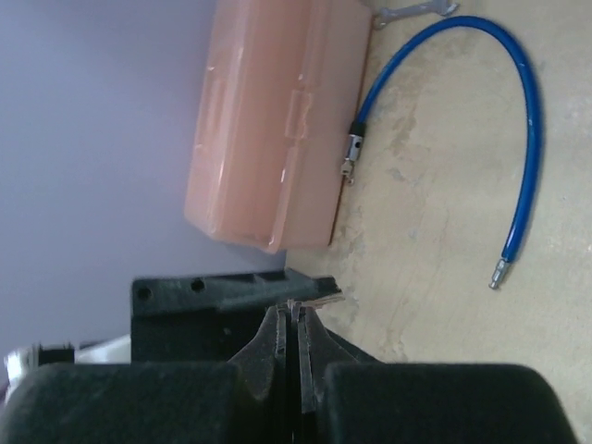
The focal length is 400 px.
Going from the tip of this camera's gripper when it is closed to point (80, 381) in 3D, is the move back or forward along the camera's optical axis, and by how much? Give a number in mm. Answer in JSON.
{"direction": "back", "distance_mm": 114}

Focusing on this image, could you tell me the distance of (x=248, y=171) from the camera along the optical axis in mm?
586

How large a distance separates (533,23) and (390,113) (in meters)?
0.213

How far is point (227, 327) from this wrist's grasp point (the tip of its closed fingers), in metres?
0.096

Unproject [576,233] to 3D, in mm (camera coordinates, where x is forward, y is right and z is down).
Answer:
(351, 250, 10)

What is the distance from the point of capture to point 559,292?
1.179 ft

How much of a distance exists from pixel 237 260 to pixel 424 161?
0.444 meters

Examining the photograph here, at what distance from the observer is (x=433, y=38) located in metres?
0.531

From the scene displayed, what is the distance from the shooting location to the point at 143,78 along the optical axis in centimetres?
69.8

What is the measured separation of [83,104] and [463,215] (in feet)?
1.996

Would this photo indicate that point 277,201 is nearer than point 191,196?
Yes

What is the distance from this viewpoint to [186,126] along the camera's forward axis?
2.432ft

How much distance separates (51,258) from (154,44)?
15.92 inches

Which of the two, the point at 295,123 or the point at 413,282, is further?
the point at 295,123

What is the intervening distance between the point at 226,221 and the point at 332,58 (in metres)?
0.292

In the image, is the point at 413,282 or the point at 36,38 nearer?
the point at 413,282

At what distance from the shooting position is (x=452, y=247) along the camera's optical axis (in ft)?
1.535

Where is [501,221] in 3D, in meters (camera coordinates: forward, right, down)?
(0.417, 0.216, 0.000)

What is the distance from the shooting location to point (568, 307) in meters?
0.351

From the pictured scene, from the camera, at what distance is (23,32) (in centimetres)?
61.4

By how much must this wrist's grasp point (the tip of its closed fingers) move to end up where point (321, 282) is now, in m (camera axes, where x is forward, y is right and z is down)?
(0.054, 0.013, 0.002)

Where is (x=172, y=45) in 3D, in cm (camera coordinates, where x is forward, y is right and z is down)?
(71.3, -21.9, -31.2)

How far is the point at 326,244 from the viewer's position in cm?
68.2

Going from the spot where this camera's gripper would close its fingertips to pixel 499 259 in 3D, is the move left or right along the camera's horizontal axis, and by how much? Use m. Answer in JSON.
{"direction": "right", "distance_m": 0.208}

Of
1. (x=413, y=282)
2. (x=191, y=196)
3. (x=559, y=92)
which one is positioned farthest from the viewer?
(x=191, y=196)

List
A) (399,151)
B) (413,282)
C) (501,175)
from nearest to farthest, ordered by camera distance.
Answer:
(501,175), (413,282), (399,151)

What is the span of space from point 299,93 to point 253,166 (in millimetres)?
126
